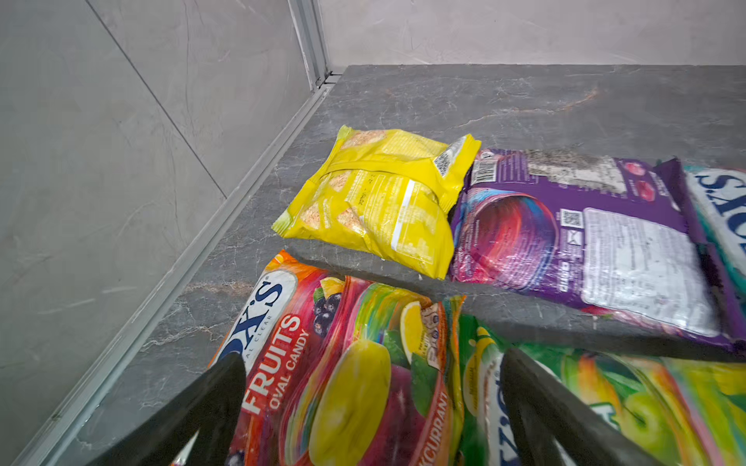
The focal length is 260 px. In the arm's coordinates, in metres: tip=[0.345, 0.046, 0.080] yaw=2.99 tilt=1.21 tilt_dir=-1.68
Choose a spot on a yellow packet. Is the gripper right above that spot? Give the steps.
Yellow packet: pixel (379, 196)
Spot straight below the gripper: (379, 396)
Offset right in the image ≈ 0.004 m
Offset up in the image ≈ 0.105 m
Image right, in the arm's axes = (cos(yaw), sin(yaw)) = (cos(2.99), sin(2.99)) = (-0.989, 0.151)
Image up, in the arm's axes = (-sin(yaw), cos(yaw)) = (-0.151, -0.989)
Move = offset right · image right + offset up · image up = 0.004 · (-0.989, 0.151) + 0.105 · (-0.151, -0.989) = (-0.020, -0.103) m
Target = tip + move = (0.345, 0.046) + (-0.020, -0.103) = (0.325, -0.057) m
Length of the move = √((-0.020)² + (-0.103)²) = 0.105 m
Lined up (within 0.02 m)? 0.105 ≥ 0.02, so no
